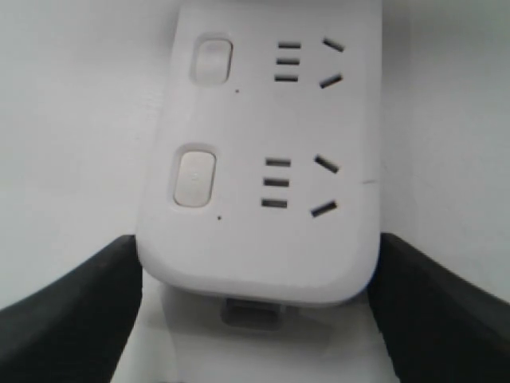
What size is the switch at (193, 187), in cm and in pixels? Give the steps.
Physical size ≈ 1.7 cm
Edges: (190, 207), (199, 152)
Size in pixels = sqrt((199 - 190)^2 + (207 - 152)^2) = 56 px
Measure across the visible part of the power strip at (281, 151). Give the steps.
Physical size ≈ 6.9 cm
Edges: (154, 150), (378, 152)
Size in pixels = sqrt((378 - 154)^2 + (152 - 150)^2) = 224 px
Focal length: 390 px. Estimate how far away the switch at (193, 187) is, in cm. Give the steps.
Depth = focal length * physical size / size in pixels = 390 * 1.7 / 56 = 11.8 cm
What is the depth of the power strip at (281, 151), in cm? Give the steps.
Depth = focal length * physical size / size in pixels = 390 * 6.9 / 224 = 12.0 cm
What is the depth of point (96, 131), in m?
0.162
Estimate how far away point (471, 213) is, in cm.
13.7
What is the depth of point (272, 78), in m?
0.127
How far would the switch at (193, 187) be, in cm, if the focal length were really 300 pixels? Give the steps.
Depth = focal length * physical size / size in pixels = 300 * 1.7 / 56 = 9.1 cm
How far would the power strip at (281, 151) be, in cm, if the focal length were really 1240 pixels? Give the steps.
Depth = focal length * physical size / size in pixels = 1240 * 6.9 / 224 = 38.2 cm
